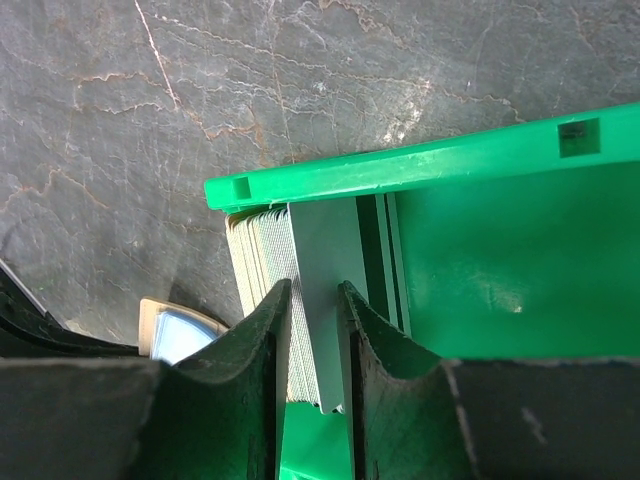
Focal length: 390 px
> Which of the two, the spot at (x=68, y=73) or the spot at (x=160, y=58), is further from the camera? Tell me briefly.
Farther: the spot at (x=68, y=73)
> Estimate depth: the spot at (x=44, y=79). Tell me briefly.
Roughly 30.0 cm.
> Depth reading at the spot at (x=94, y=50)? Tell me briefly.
It's roughly 26.1 cm from the lens.
